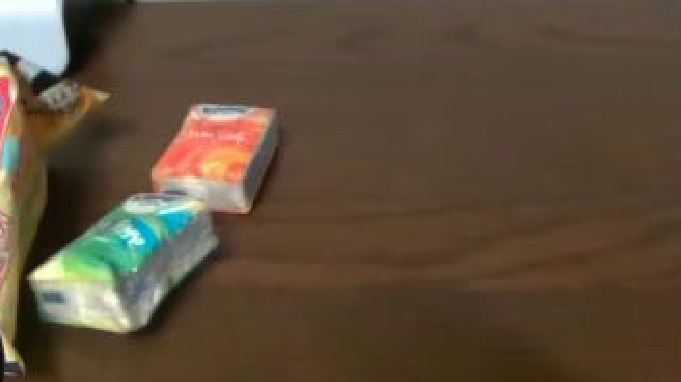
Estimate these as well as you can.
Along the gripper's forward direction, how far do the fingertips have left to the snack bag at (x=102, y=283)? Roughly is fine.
Around 6 inches to go.
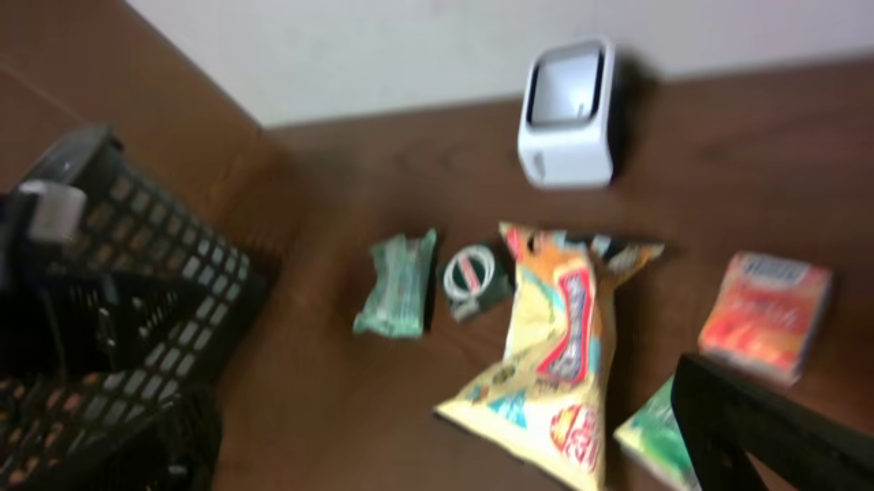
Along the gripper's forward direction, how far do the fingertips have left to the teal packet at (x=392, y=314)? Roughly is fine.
Around 12 inches to go.
